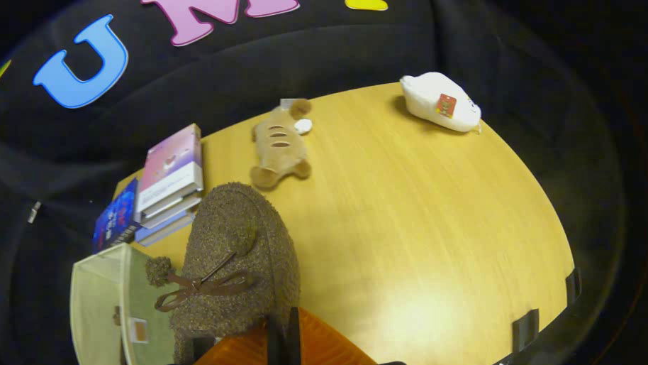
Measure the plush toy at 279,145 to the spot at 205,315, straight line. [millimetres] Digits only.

379

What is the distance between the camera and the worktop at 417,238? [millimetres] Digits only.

333

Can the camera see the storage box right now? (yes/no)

yes

